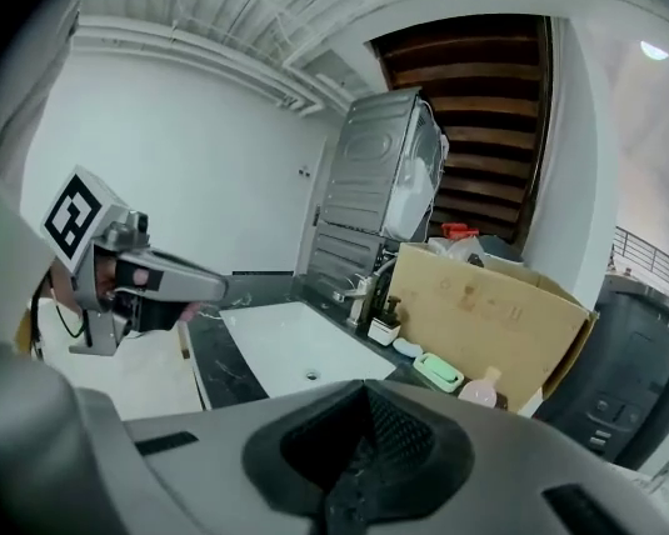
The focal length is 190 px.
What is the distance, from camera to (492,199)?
156.9cm

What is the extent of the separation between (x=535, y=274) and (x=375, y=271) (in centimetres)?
77.9

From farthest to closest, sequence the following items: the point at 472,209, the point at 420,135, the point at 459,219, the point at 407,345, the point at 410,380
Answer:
the point at 459,219 > the point at 472,209 > the point at 420,135 > the point at 407,345 > the point at 410,380

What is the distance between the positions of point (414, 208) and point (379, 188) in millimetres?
218

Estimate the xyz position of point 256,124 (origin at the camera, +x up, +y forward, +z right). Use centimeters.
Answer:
(172.9, 199.5, -97.3)

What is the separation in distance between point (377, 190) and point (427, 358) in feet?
2.611

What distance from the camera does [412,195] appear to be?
0.883 meters

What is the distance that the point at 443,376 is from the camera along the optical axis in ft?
1.168

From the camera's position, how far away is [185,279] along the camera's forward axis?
152mm

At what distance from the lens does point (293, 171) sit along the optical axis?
2502 millimetres

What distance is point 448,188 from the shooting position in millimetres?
1809

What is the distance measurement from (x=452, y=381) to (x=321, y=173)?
3008 millimetres

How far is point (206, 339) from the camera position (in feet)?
1.207

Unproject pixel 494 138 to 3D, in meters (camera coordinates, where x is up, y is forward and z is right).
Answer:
(1.133, 1.094, 1.273)

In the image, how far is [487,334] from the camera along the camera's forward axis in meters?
0.343

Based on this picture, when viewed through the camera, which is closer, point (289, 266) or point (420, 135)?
point (420, 135)

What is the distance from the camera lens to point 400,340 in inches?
19.08

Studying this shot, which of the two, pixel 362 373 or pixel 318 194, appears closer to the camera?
pixel 362 373

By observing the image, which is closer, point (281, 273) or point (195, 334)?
point (195, 334)

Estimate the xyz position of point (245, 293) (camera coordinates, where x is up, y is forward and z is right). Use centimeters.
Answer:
(-8.7, 65.8, -32.1)

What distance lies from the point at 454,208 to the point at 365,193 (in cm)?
162.6

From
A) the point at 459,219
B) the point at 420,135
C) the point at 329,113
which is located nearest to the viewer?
the point at 420,135

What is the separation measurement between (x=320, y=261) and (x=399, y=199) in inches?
23.64
